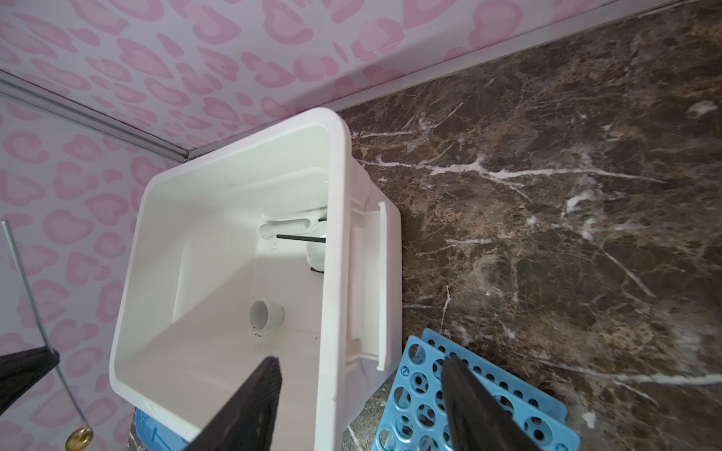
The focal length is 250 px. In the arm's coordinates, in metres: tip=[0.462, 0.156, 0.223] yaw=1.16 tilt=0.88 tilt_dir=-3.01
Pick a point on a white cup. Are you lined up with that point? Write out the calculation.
White cup: at (267, 312)
Where the gripper would land if it went straight down: (460, 321)
Error right in the image: about -0.257 m
Error up in the image: about 0.004 m
Image right, in the arm's axes = (cos(yaw), sin(yaw)) = (cos(1.16), sin(1.16)) = (0.399, 0.917)
Image up, in the arm's axes = (-sin(yaw), cos(yaw)) = (-0.917, 0.399)
Move = error right * image right + error up * image up = -0.257 * (0.399, 0.917) + 0.004 * (-0.917, 0.399) = (-0.106, -0.234) m
Goal = tip + move = (0.462, 0.156) + (-0.106, -0.234) = (0.356, -0.078) m
Length of the move = sqrt((-0.106)^2 + (-0.234)^2) = 0.257 m
Lined up (within 0.02 m)? 0.257 >= 0.02, so no
